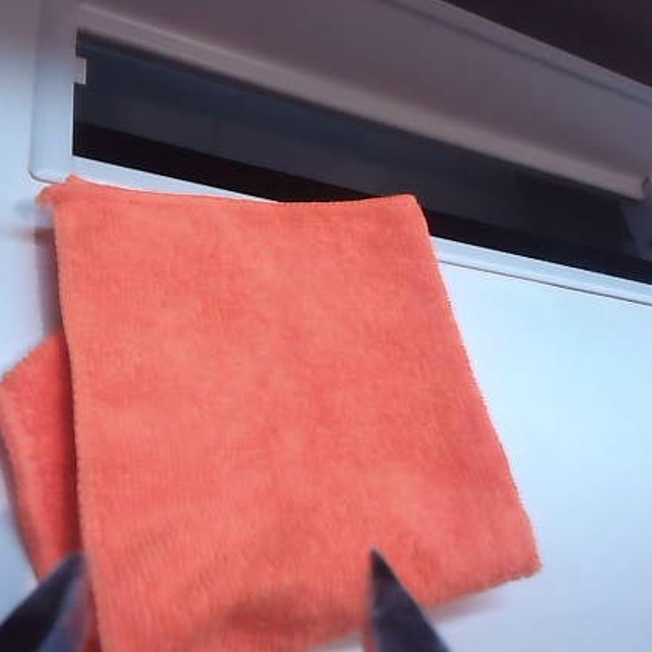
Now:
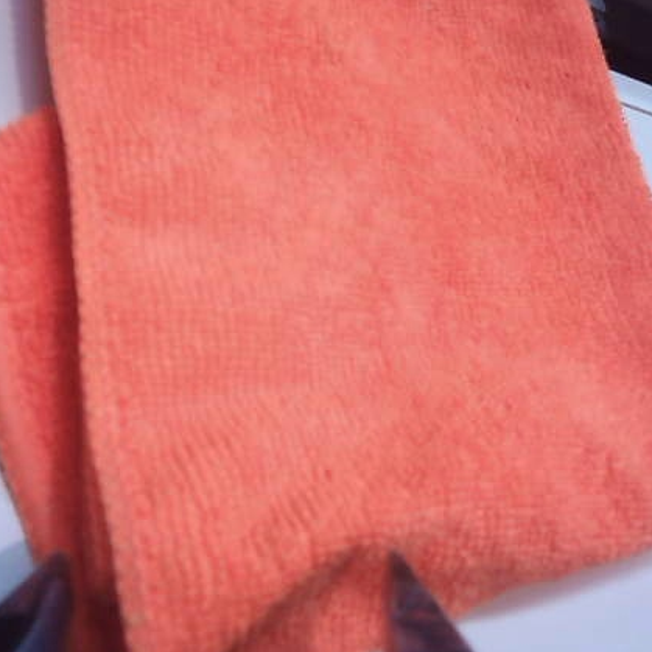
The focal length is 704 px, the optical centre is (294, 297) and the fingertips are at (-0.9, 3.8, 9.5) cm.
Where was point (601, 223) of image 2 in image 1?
[429, 373]
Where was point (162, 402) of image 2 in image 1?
[126, 517]
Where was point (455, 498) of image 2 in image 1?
[302, 571]
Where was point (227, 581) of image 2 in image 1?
[160, 623]
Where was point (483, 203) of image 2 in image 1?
[347, 364]
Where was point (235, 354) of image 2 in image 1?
[171, 483]
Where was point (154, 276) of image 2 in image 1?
[122, 438]
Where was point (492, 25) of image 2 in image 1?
[357, 237]
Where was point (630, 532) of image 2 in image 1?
[429, 590]
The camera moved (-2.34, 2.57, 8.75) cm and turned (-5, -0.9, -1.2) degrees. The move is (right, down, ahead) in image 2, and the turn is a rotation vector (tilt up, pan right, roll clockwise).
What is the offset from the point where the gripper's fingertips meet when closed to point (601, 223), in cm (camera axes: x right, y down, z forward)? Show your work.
Match in image 1: (429, 373)
Lens distortion: small
With the camera's turn undone = (429, 373) rotated by (5, 0.9, 1.2) degrees = (439, 314)
Shift in x = 439 - 601 = -162 px
Pixels from centre = 439 - 294 = 145 px
Depth = (focal length * move right - pixels from centre * move ahead) / shift = (704 * (-2.34) - 145 * 8.75) / (-162) = (-1647.36 - 1268.75) / (-162) = -2916.11 / (-162) = 18.0 cm
Right of the camera = (x - centre x) * depth / focal length = (601 - 294) * 18.0 / 704 = 7.8 cm
Down from the camera = (y - centre y) * depth / focal length = (223 - 297) * 18.0 / 704 = -1.9 cm
From the fingertips = (right, down, depth) - fingertips = (7.8, -1.9, 18.0) - (-0.9, 3.8, 9.5) = (8.7, -5.7, 8.5) cm
Is that point where the fingertips would close? no
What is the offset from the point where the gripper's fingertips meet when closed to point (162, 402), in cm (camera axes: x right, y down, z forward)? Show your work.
Match in image 1: (126, 517)
Lens distortion: small
With the camera's turn undone = (126, 517) rotated by (5, 0.9, 1.2) degrees = (137, 447)
Shift in y = 447 - 402 = 45 px
Pixels from centre = 447 - 297 = 150 px
Depth = (focal length * move down - pixels from centre * move ahead) / shift = (704 * 2.57 - 150 * 8.75) / 45 = (1809.28 - 1312.5) / 45 = 496.78 / 45 = 11.0 cm
Right of the camera = (x - centre x) * depth / focal length = (162 - 294) * 11.0 / 704 = -2.1 cm
Down from the camera = (y - centre y) * depth / focal length = (402 - 297) * 11.0 / 704 = 1.6 cm
From the fingertips = (right, down, depth) - fingertips = (-2.1, 1.6, 11.0) - (-0.9, 3.8, 9.5) = (-1.2, -2.2, 1.5) cm
Is that point where the fingertips would close? no
